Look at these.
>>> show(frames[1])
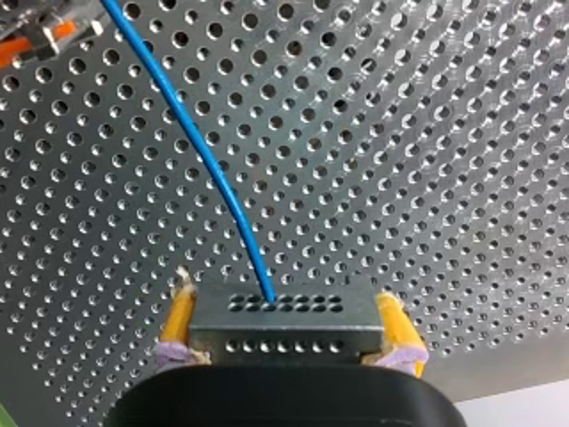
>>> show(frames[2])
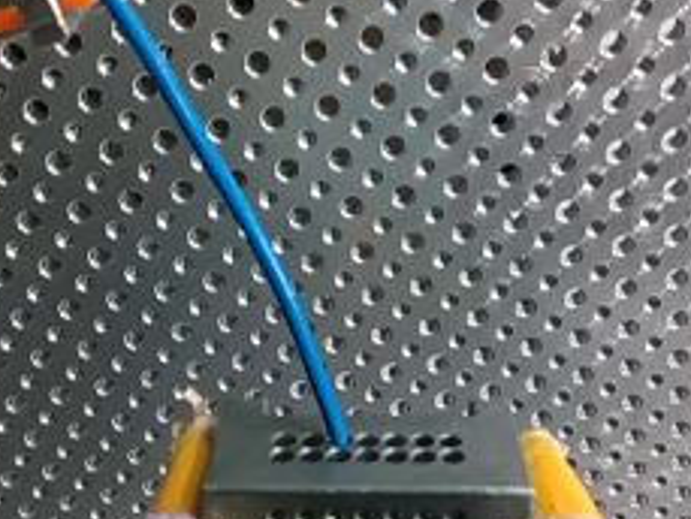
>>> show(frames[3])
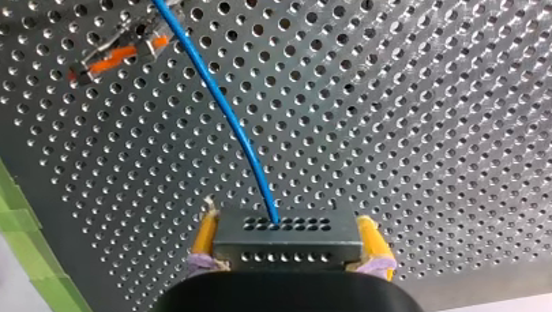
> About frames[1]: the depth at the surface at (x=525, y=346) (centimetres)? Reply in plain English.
44.5 cm or so.
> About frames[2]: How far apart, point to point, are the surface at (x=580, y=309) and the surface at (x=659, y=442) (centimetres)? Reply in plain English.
It's about 8.5 cm.
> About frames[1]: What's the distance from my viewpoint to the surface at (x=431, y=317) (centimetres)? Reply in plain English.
Maybe 42.1 cm.
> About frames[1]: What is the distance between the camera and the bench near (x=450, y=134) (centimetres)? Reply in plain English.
About 34.1 cm.
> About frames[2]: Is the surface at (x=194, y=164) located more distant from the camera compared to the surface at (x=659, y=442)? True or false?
False
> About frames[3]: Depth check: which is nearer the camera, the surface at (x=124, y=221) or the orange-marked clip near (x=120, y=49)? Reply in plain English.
The orange-marked clip near (x=120, y=49) is nearer the lens.
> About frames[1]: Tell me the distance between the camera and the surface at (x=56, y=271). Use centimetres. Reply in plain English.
Roughly 37.4 cm.
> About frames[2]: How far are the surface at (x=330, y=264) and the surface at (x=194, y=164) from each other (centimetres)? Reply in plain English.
That's roughly 6.5 cm.
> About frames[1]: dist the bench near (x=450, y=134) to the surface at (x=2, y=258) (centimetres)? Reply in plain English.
I'd say 30.9 cm.
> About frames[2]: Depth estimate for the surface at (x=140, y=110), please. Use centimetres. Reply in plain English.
32.6 cm.
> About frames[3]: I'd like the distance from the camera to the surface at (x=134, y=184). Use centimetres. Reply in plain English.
It's 37.6 cm away.
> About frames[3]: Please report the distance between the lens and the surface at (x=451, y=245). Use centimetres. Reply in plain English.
Roughly 42.1 cm from the viewpoint.
